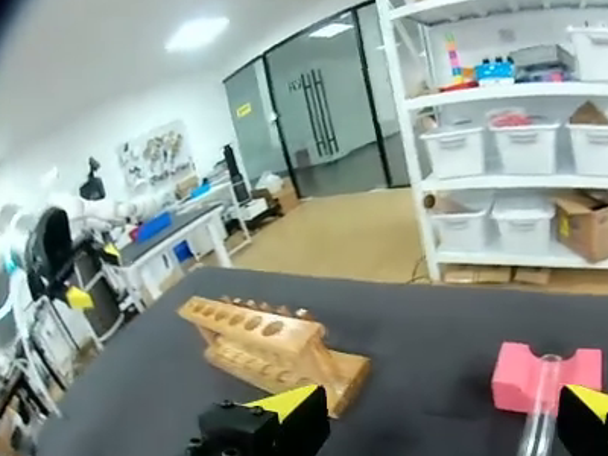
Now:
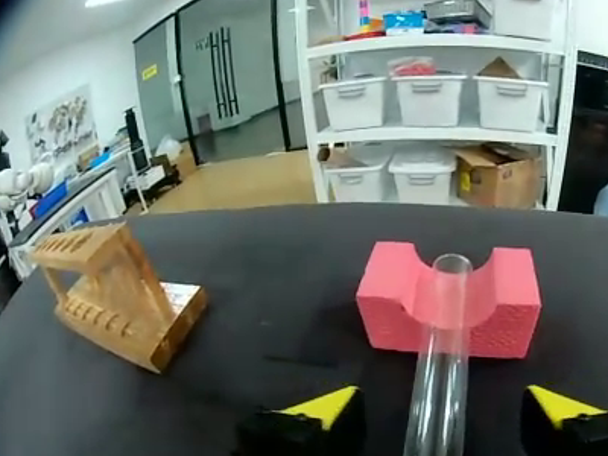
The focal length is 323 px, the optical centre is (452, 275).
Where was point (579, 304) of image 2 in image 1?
out of view
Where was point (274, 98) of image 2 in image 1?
[372, 135]
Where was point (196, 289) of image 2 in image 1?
[362, 360]
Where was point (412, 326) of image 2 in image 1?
[524, 398]
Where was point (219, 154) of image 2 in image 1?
[321, 189]
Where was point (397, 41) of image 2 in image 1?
[490, 92]
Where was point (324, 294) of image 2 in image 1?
[461, 366]
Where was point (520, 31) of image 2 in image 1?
[603, 75]
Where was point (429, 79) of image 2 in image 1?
[524, 130]
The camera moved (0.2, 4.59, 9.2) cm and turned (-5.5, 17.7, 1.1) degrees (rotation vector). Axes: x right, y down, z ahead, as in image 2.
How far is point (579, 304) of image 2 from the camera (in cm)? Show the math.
Same point in image 1: out of view, so can't triangulate
Estimated depth ≈ 19.0 cm
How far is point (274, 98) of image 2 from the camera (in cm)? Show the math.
Same point in image 1: (372, 135)
Lens distortion: too large to triangulate
Estimated depth ≈ 268.8 cm
